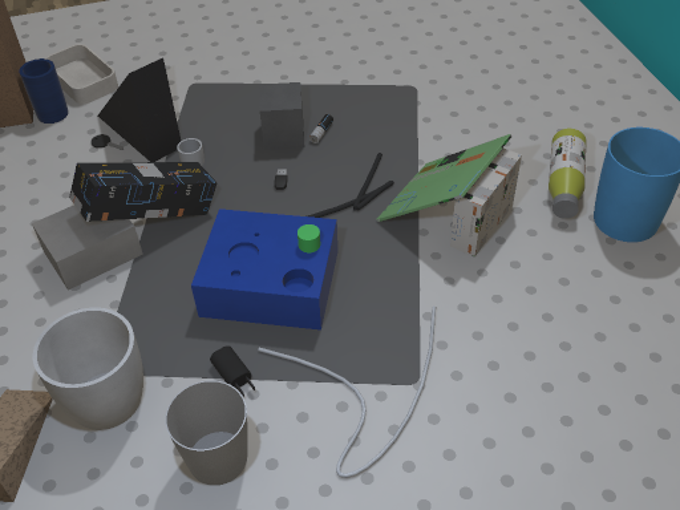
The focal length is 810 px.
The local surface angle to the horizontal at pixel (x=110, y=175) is 27 degrees.
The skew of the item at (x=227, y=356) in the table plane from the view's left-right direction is 55 degrees.
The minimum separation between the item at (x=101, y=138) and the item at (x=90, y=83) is 85 mm.
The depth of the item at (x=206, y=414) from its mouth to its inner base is 76 mm.
